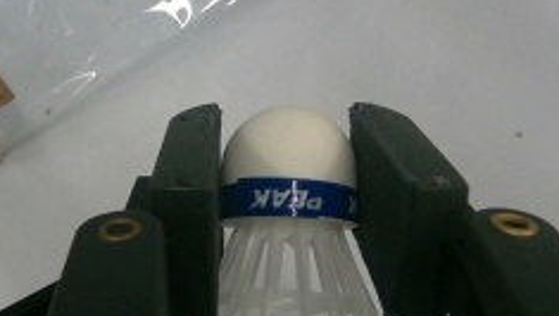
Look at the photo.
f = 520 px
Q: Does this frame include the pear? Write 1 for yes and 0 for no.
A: 0
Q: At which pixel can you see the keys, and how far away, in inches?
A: I can't spot any keys.
